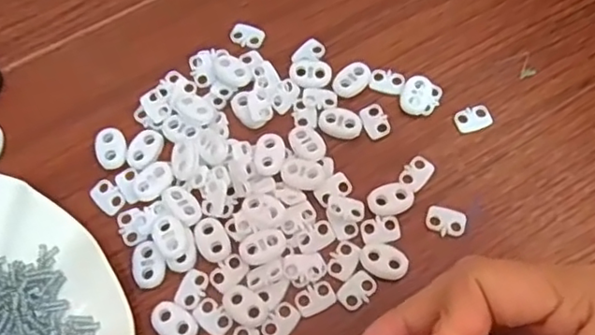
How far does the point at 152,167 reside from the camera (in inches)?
12.26

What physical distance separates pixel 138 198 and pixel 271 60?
0.345ft

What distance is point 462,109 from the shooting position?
1.062ft

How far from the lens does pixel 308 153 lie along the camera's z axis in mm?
310

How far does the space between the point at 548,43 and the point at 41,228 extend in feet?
0.929

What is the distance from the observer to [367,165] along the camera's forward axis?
314mm

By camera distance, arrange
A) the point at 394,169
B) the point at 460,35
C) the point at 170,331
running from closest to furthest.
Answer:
the point at 170,331
the point at 394,169
the point at 460,35

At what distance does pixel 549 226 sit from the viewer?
0.299m

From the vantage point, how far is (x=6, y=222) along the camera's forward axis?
0.948 feet

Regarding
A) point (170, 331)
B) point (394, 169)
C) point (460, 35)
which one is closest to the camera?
point (170, 331)

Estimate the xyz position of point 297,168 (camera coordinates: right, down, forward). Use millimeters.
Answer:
(0, 1, 305)

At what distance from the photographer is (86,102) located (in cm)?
33.6

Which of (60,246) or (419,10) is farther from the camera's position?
(419,10)

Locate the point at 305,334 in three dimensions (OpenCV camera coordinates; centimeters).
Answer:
(0.4, 7.7, 28.2)

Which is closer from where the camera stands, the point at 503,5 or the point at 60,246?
the point at 60,246

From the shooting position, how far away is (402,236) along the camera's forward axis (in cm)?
29.8

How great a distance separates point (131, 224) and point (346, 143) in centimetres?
11.7

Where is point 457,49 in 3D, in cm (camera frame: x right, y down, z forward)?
(8.9, -6.6, 34.1)

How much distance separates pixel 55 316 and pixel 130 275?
3.7cm

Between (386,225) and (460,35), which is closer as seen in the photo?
(386,225)

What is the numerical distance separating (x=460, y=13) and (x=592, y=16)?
7.3cm

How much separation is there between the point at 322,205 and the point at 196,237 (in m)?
0.063

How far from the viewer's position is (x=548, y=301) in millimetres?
199
